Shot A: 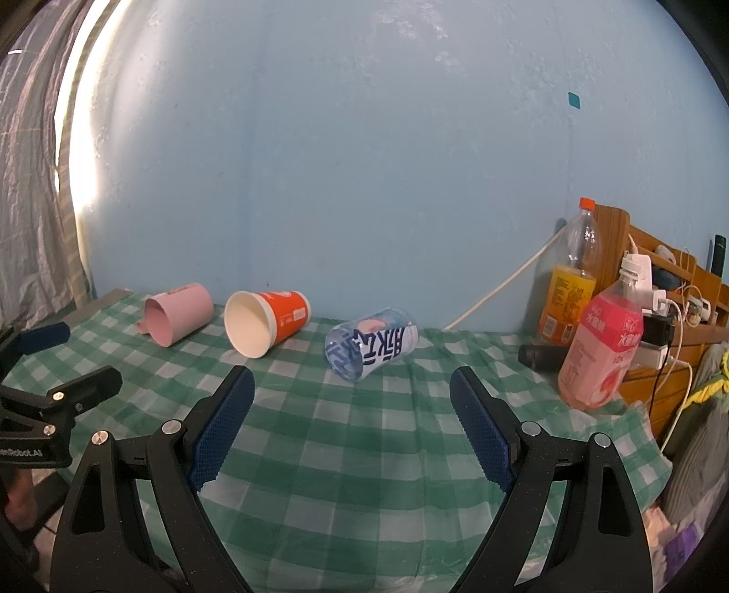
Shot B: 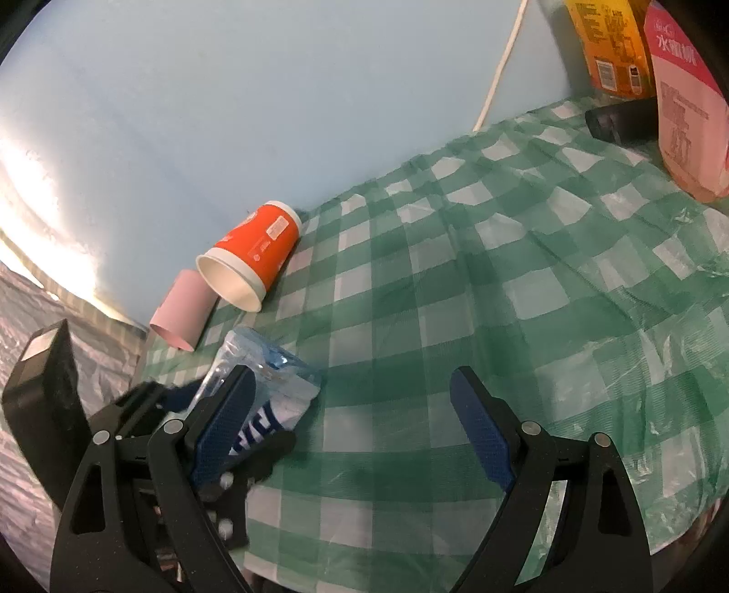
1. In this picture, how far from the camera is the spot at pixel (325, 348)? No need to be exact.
Looks like 213 millimetres.
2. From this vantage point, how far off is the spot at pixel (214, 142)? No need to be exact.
Estimated at 282 millimetres.
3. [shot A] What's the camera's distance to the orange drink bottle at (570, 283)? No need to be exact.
Roughly 350 millimetres.
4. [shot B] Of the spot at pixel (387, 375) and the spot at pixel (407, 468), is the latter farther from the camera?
no
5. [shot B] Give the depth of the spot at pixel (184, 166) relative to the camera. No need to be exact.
304 millimetres, roughly.
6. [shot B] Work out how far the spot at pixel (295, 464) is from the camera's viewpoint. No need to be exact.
Around 166 millimetres.
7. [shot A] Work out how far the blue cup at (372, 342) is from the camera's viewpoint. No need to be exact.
It's roughly 305 millimetres from the lens.
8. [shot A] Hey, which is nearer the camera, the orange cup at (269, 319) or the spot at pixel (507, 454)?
The spot at pixel (507, 454) is in front.
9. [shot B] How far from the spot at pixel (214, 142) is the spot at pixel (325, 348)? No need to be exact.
Somewhere around 288 millimetres.
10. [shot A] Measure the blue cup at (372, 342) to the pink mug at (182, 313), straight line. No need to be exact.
Roughly 259 millimetres.
